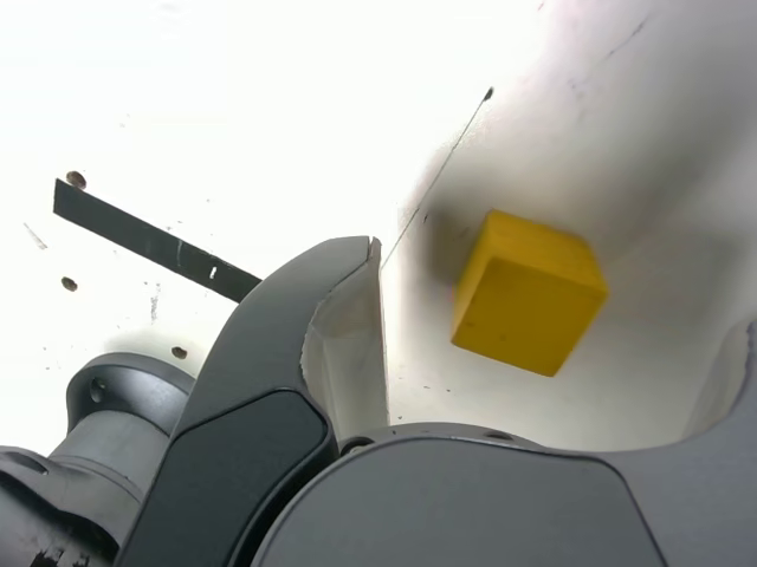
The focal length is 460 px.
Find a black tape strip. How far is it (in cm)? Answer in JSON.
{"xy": [156, 245], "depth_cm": 21.8}
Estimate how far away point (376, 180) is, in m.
0.182
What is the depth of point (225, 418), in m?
0.072
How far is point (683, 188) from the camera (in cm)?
16.3
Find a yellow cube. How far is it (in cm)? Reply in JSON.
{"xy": [532, 288], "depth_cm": 15.0}
